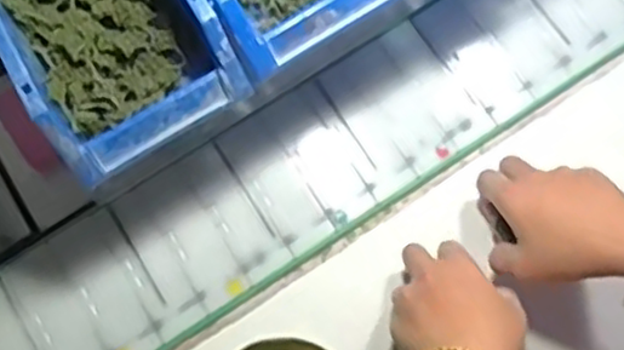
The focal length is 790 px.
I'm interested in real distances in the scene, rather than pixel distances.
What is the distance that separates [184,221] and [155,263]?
0.125 feet

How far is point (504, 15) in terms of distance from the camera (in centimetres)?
65.0

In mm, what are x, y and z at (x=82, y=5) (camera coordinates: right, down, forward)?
(-150, -111, 503)

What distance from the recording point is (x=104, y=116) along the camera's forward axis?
503mm

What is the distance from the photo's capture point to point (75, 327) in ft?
1.962

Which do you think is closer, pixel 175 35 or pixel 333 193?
pixel 175 35

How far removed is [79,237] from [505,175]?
0.324m

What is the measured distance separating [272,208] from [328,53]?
137 mm

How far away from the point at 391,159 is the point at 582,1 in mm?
209

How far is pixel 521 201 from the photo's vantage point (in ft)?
1.798

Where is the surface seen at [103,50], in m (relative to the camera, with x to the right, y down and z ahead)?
(-0.135, -0.081, 0.502)

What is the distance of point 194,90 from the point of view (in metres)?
0.490

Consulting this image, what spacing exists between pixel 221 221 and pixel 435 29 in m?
0.234

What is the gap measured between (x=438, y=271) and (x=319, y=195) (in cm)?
12.1

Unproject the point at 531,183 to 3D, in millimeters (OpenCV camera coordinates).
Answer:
(151, 5, 558)

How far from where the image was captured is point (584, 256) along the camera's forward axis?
1.637ft

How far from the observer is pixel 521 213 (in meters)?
0.543

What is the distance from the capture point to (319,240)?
0.614m

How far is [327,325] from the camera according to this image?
606 millimetres

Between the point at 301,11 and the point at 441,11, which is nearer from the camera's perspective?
the point at 301,11
